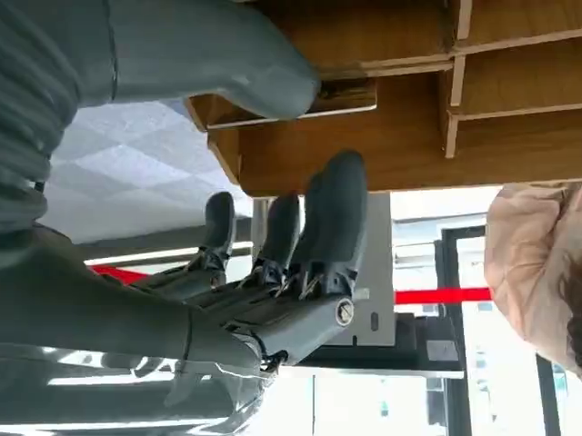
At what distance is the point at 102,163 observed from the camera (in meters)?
2.643

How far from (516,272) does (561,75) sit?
705mm

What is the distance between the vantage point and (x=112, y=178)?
287.1 cm

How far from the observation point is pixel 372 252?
1.155 meters

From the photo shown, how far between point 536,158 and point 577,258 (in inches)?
26.44

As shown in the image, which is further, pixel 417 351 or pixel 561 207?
pixel 417 351

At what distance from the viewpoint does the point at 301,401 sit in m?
3.470

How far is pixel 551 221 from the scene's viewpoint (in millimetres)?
729

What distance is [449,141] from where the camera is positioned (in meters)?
0.156

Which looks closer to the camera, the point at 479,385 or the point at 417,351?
the point at 417,351

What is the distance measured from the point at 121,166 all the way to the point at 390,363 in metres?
2.287

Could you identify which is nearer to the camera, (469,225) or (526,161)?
(526,161)

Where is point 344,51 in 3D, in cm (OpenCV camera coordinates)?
(1.9, -5.8, 13.6)

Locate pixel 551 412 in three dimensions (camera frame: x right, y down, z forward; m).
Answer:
(2.057, 1.542, 2.956)

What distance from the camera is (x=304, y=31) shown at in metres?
0.143

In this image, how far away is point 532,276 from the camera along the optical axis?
2.363 ft

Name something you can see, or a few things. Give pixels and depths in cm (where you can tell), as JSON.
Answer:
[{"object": "gold card", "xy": [346, 94], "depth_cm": 14.1}, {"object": "box", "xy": [564, 117]}]

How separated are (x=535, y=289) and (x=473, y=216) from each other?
115.76 inches
